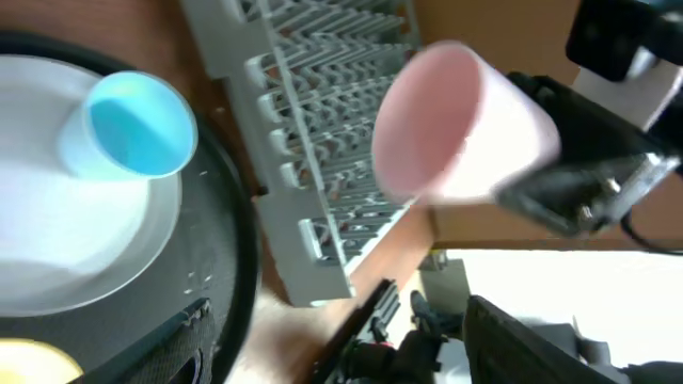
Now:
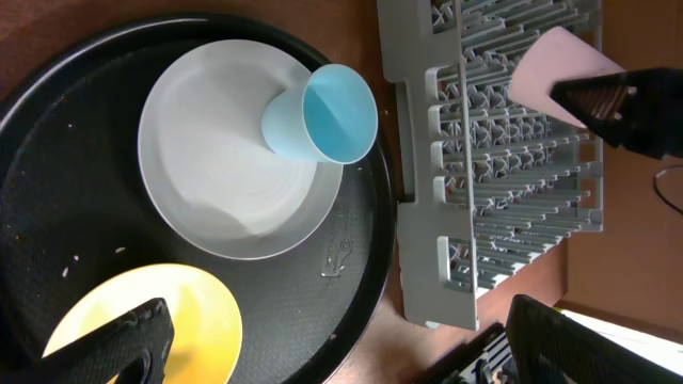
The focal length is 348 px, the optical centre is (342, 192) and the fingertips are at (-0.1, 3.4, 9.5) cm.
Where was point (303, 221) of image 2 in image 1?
[147, 244]
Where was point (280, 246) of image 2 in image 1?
[122, 279]
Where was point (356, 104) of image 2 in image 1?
[162, 110]
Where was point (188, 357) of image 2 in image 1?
out of view
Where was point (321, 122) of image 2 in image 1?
[132, 136]
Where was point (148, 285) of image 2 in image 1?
out of view
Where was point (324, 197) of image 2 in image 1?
[165, 214]
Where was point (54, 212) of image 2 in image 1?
out of view
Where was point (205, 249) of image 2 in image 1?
[19, 311]
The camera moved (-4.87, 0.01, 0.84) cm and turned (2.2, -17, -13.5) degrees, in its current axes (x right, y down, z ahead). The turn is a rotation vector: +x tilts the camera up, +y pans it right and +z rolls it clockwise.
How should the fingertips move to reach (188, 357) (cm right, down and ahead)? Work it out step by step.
Match in image 1: out of view, so can't triangulate
Depth ≈ 27.9 cm
Right of the camera ≈ -12.5 cm
Down from the camera ≈ 13.4 cm
Offset = (right, down, depth) − fingertips = (-12.5, 13.4, 27.9) − (-0.1, 3.4, 9.5) = (-12.4, 10.0, 18.4) cm
If I closed now, would that point be between the fingertips? no
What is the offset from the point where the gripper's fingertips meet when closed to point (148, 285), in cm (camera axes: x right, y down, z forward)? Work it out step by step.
Match in image 1: out of view, so can't triangulate
Depth ≈ 25.6 cm
Right of the camera = (x − centre x) × depth / focal length = (148 − 342) × 25.6 / 348 = -14.3 cm
Down from the camera = (y − centre y) × depth / focal length = (285 − 192) × 25.6 / 348 = 6.8 cm
Offset = (right, down, depth) − fingertips = (-14.3, 6.8, 25.6) − (-0.1, 3.4, 9.5) = (-14.2, 3.4, 16.1) cm
If I closed now, would that point be between the fingertips? no
